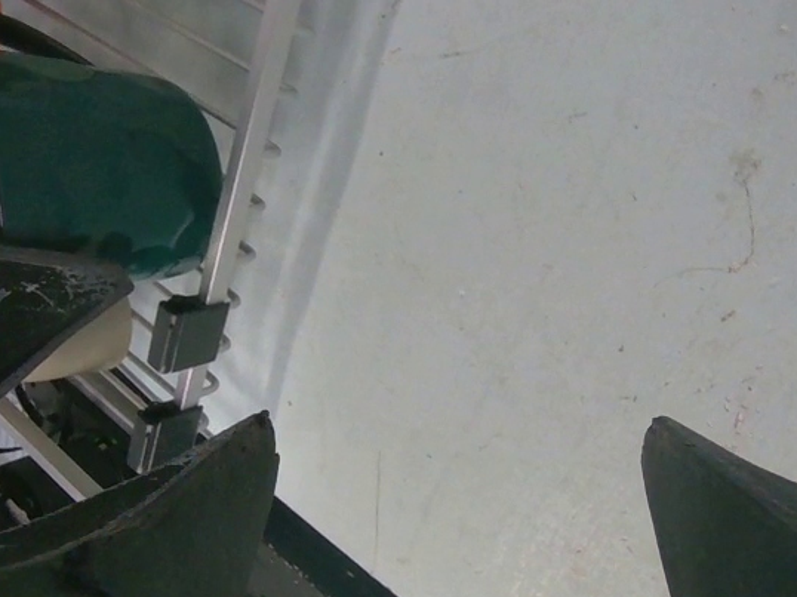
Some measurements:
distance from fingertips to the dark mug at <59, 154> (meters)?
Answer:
0.168
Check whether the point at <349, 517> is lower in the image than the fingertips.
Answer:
yes
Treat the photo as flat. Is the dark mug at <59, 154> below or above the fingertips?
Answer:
above
